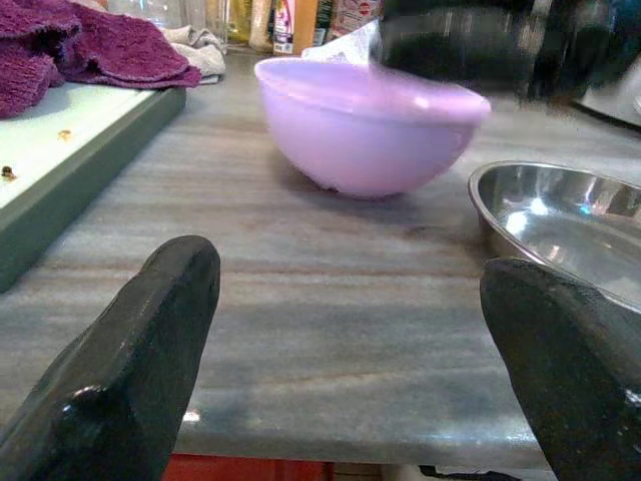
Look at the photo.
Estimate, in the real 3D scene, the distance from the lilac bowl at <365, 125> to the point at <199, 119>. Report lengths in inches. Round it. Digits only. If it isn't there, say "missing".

8

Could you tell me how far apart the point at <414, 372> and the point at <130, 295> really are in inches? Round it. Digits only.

4

